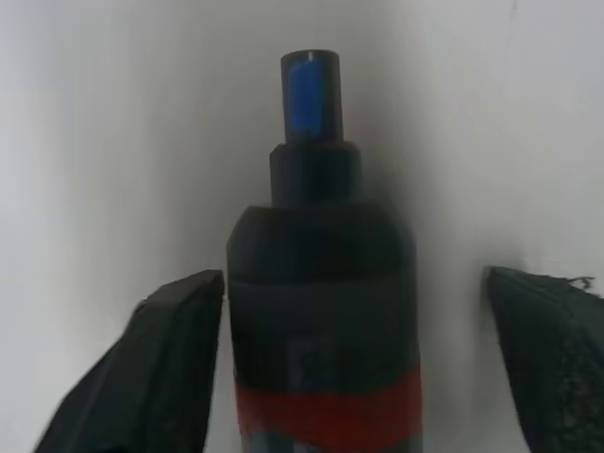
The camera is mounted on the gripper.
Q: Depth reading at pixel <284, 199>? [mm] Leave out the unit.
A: 88
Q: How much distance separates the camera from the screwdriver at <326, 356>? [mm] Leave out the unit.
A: 80
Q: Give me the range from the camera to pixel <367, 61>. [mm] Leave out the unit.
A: 99
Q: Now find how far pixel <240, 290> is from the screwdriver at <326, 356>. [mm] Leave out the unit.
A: 18
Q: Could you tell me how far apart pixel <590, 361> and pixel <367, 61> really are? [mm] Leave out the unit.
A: 65
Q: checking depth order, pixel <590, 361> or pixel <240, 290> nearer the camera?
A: pixel <590, 361>
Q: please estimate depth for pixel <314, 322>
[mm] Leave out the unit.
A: 79
